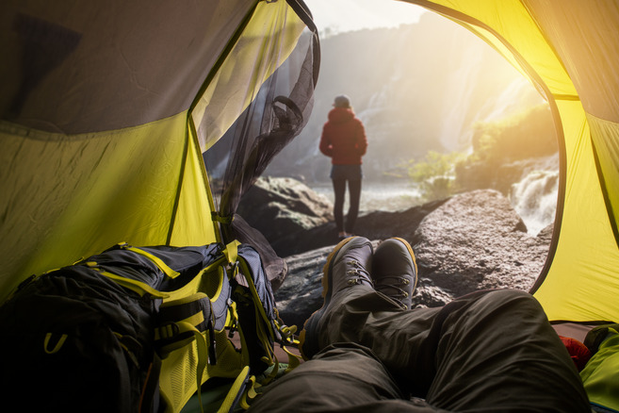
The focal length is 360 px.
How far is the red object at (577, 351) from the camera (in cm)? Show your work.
Endpoints: (559, 335), (579, 372)
True size ≈ 13.9 cm
Size in pixels = √((579 - 559)² + (372 - 335)²) = 42 px
Distance = focal length × true size / size in pixels = 360 × 13.9 / 42 = 119.1 cm
